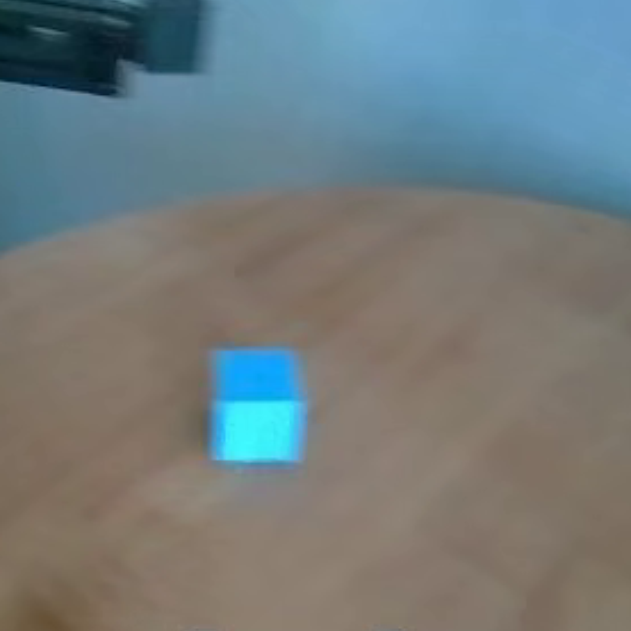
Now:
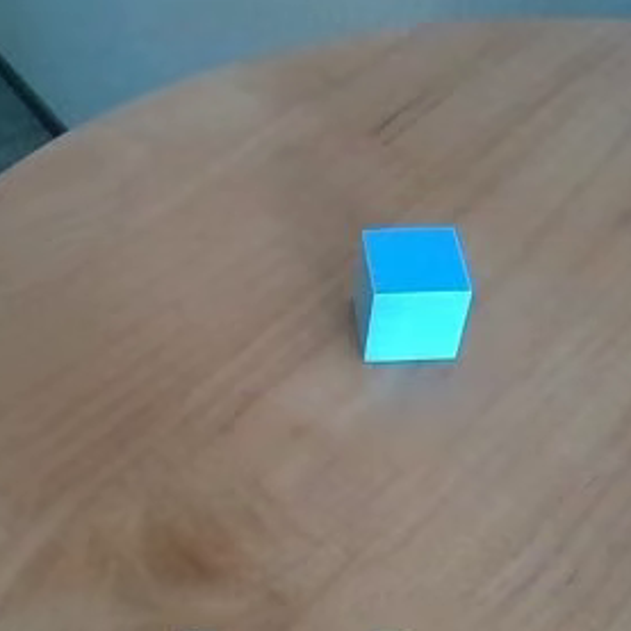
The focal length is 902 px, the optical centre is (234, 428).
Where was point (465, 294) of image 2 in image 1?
[300, 405]
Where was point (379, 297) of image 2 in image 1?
[226, 405]
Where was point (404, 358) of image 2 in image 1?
[248, 458]
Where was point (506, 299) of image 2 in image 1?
[343, 413]
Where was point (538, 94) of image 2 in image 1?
[385, 246]
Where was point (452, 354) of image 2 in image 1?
[290, 456]
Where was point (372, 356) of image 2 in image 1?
[220, 456]
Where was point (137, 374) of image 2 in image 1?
[19, 469]
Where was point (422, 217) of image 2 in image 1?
[278, 344]
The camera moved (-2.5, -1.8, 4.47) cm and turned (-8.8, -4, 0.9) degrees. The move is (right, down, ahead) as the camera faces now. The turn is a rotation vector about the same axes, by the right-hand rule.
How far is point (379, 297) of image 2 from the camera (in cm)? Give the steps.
Same point in image 1: (226, 405)
Lens distortion: small
Without the rotation = (226, 405) rotated by (8.8, 4, -0.9) degrees = (288, 264)
Disparity in x = 288 - 379 = -91 px
Pixels from centre = 288 - 234 = 54 px
Depth = (focal length × move right - pixels from centre × move ahead) / disparity = (902 × (-2.5) - 54 × 4.47) / (-91) = (-2255 - 241.38) / (-91) = -2496.38 / (-91) = 27.4 cm
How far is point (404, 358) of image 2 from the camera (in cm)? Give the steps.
Same point in image 1: (248, 458)
Lens distortion: small
Without the rotation = (248, 458) rotated by (8.8, 4, -0.9) degrees = (311, 318)
Disparity in x = 311 - 404 = -93 px
Pixels from centre = 311 - 234 = 77 px
Depth = (focal length × move right - pixels from centre × move ahead) / disparity = (902 × (-2.5) - 77 × 4.47) / (-93) = (-2255 - 344.19) / (-93) = -2599.19 / (-93) = 27.9 cm
